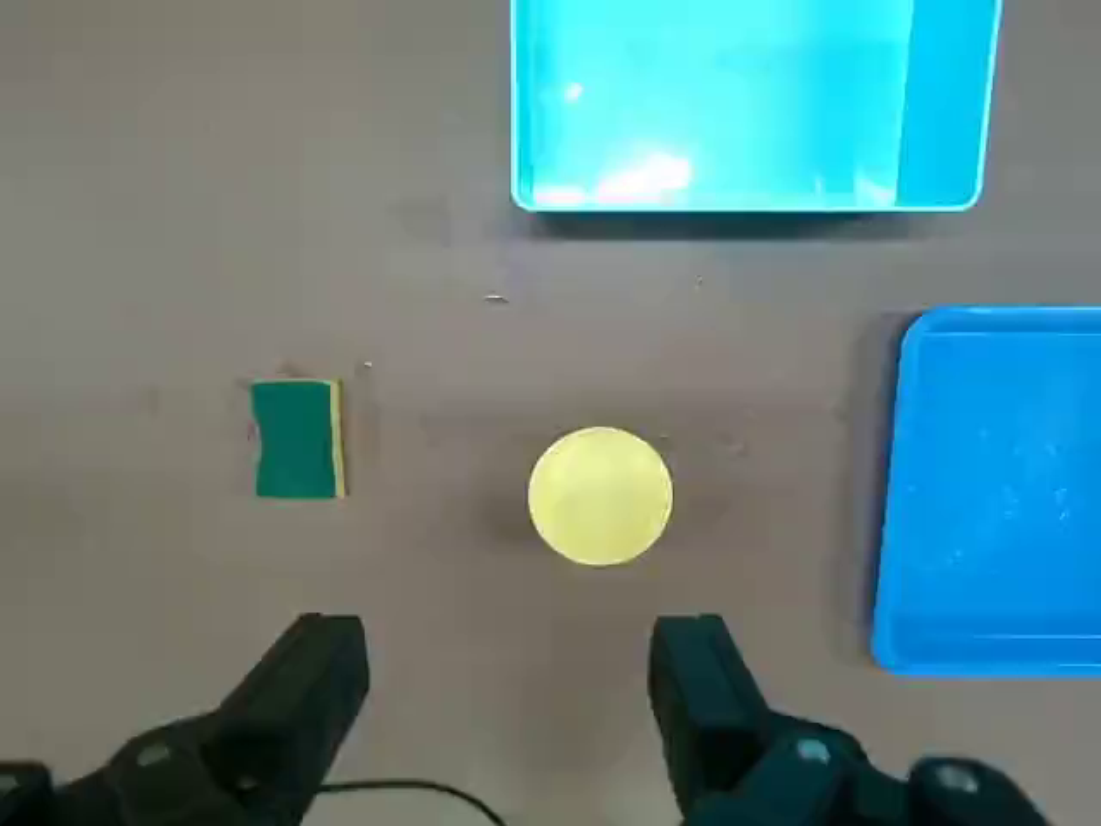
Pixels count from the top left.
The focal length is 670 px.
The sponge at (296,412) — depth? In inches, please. 22.8 inches
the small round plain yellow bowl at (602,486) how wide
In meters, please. 0.118 meters
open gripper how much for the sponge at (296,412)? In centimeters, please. 7.3 centimeters
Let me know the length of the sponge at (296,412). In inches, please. 4.3 inches
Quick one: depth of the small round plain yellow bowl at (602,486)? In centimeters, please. 54.9 centimeters
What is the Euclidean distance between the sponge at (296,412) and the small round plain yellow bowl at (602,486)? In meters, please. 0.274 meters
